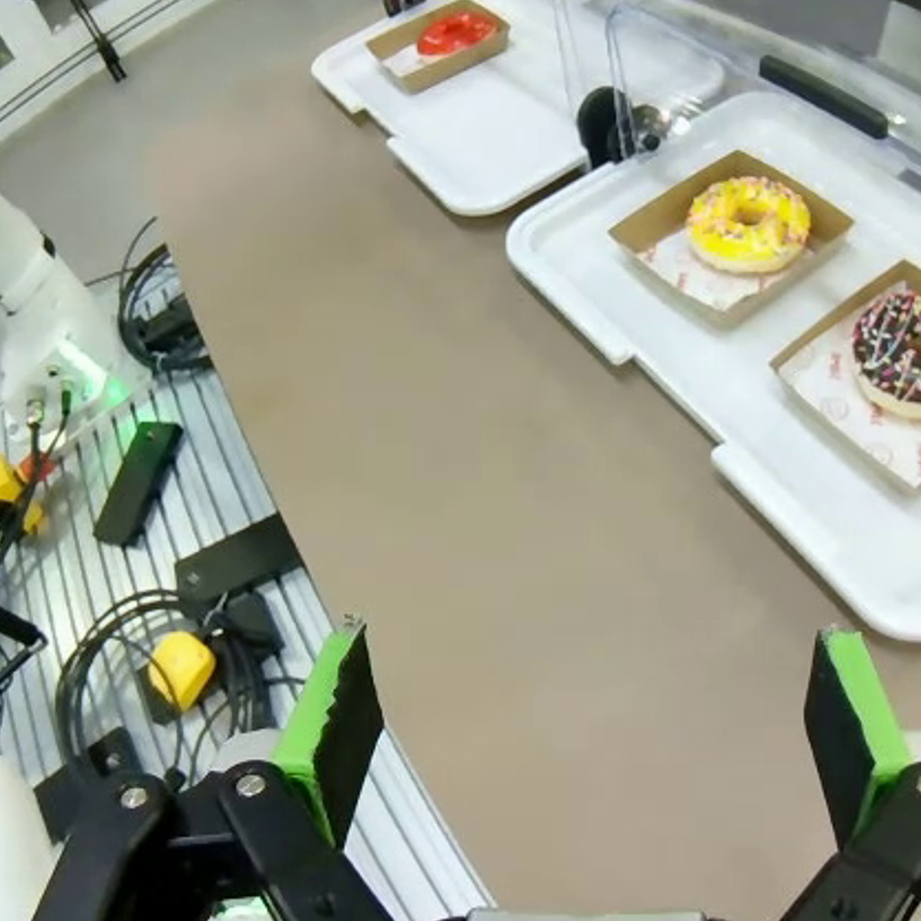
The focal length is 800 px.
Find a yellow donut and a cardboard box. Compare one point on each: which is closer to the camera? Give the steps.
Yellow donut: at (752, 224), depth ≈ 59.2 cm
Cardboard box: at (908, 449), depth ≈ 47.7 cm
Compare the depths: 47.7 < 59.2
Closer: cardboard box
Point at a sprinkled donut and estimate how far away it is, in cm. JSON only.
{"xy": [917, 345], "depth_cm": 48.0}
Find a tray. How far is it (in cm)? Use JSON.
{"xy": [917, 559], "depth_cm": 43.8}
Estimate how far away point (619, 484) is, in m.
0.519
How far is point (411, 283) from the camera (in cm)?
66.8
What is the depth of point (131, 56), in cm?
348.6
